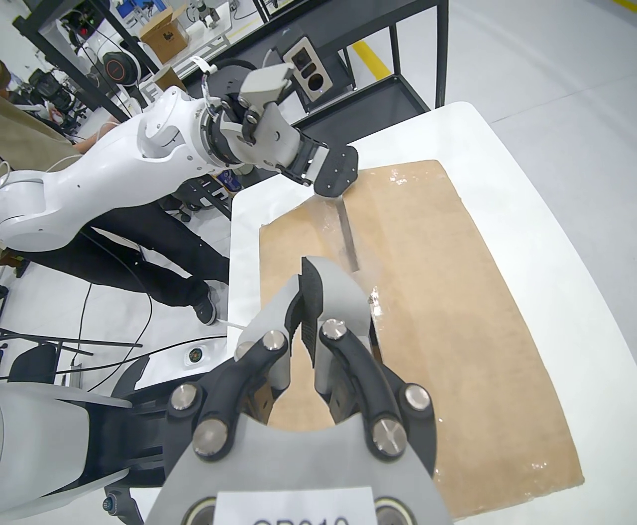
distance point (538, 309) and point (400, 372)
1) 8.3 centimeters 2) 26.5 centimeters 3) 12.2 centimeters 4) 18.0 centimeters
2
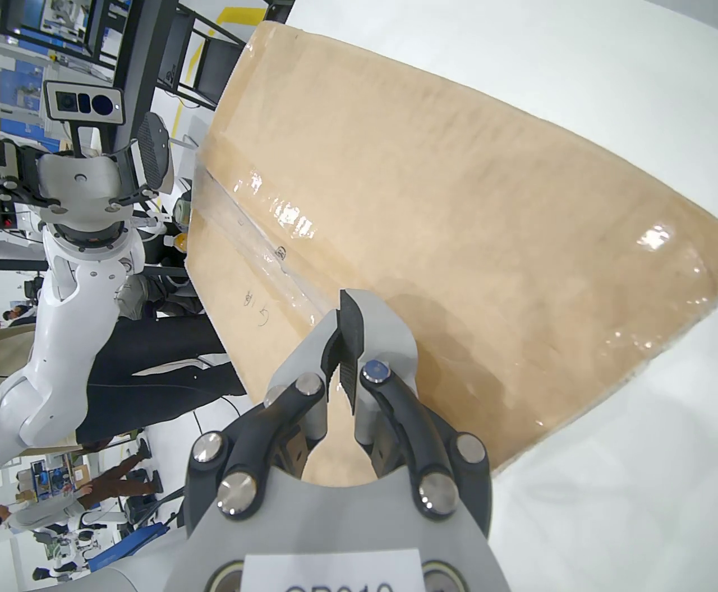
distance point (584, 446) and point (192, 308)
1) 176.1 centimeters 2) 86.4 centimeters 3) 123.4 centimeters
1
